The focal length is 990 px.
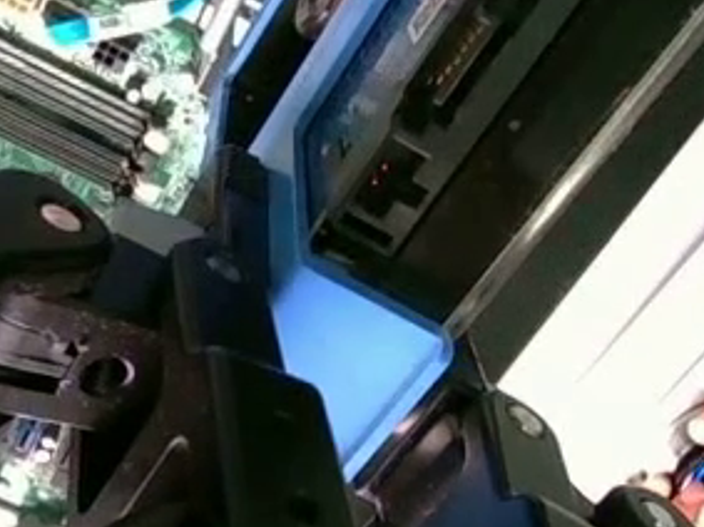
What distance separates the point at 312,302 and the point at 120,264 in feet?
0.094

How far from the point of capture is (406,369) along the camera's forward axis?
134mm

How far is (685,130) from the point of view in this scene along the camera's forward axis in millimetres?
229

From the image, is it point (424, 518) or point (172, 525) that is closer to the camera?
point (172, 525)

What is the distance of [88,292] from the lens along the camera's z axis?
10.7 cm

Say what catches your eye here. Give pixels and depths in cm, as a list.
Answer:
- disk [453,3]: 12.8 cm

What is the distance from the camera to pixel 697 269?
1.475ft

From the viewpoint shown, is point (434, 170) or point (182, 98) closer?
point (434, 170)

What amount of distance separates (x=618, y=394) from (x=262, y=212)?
36.6 centimetres

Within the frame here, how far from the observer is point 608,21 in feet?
0.410

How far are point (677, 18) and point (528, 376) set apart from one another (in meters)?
0.359

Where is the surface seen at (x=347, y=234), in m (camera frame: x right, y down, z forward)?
(-0.001, -0.004, 0.138)

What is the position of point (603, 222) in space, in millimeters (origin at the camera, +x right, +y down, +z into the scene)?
(58, -9, 237)

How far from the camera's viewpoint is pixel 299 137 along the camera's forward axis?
6.22 inches

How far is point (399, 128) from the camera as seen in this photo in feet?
0.435

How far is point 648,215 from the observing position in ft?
1.430

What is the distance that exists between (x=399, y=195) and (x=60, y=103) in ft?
0.864

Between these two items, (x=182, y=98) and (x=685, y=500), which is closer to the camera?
(x=182, y=98)
